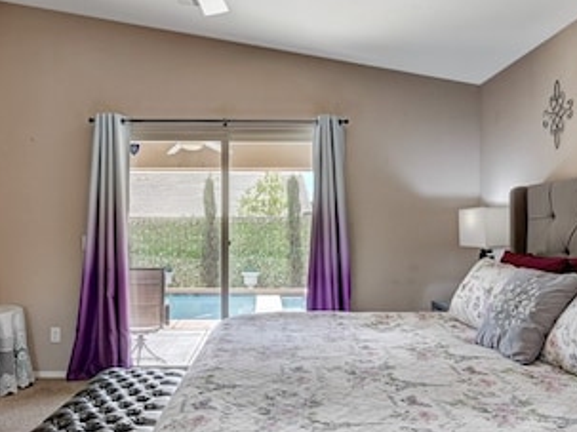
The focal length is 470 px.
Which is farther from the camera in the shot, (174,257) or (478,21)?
(174,257)

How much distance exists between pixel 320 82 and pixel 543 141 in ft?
5.44

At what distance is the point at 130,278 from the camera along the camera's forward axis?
365cm

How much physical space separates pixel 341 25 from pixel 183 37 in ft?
4.47

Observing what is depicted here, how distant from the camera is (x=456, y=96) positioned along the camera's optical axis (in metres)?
3.82

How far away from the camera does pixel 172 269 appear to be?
12.4 ft

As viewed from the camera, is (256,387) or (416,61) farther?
(416,61)

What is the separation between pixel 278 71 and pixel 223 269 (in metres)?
1.65

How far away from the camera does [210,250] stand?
3806 mm

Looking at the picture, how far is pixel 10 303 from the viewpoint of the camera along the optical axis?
11.7ft

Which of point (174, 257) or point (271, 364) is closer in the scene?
point (271, 364)

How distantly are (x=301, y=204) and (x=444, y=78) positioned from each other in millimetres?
1494

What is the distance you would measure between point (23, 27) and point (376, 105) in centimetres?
285

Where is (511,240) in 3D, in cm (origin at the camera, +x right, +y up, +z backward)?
(140, -16, -303)

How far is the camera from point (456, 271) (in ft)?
12.4

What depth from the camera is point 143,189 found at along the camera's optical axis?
3.79 meters

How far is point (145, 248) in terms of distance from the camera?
379 cm

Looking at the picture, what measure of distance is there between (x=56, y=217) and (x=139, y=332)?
113 centimetres

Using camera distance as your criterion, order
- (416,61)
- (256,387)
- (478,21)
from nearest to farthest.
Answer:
(256,387)
(478,21)
(416,61)

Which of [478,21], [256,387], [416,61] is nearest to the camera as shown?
[256,387]

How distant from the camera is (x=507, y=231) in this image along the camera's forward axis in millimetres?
3058

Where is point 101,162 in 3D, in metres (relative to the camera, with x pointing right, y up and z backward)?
(-1.44, 0.40, -3.53)

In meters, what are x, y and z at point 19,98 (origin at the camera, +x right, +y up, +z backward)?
(-2.14, 0.93, -3.64)
